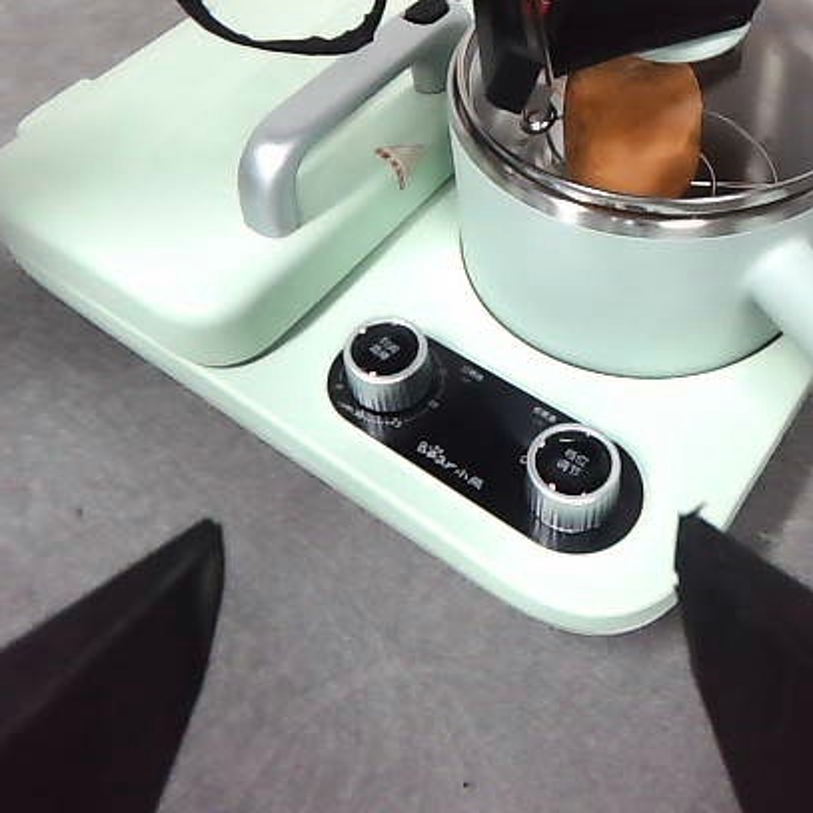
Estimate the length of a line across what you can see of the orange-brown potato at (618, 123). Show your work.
True span ≈ 5.2 cm
Edges: (564, 119), (701, 130)
Span in the image = √((701 − 564)² + (130 − 119)²) = 137 px
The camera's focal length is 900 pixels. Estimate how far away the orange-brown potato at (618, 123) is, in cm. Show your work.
Depth = focal length × true span / span in the image = 900 × 5.2 / 137 = 34.2 cm
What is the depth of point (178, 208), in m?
0.38
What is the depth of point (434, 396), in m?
0.35
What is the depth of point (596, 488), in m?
0.31
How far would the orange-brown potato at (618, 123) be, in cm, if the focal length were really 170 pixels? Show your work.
Depth = focal length × true span / span in the image = 170 × 5.2 / 137 = 6.5 cm
